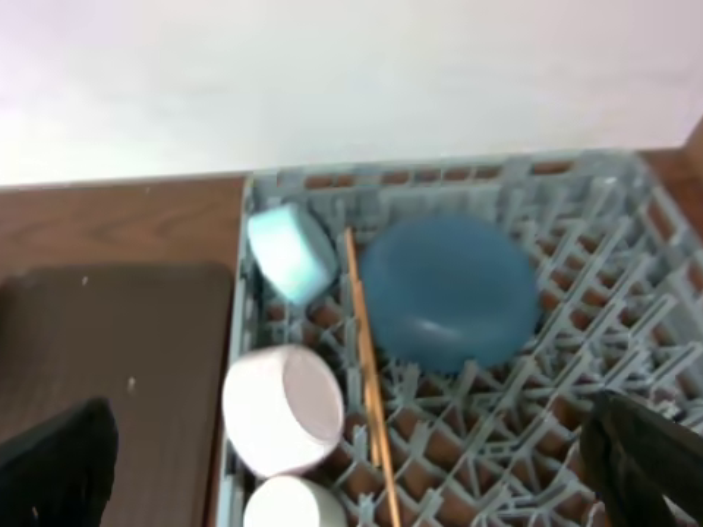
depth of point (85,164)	26.9 inches.
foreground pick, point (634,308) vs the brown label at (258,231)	Not in this picture.
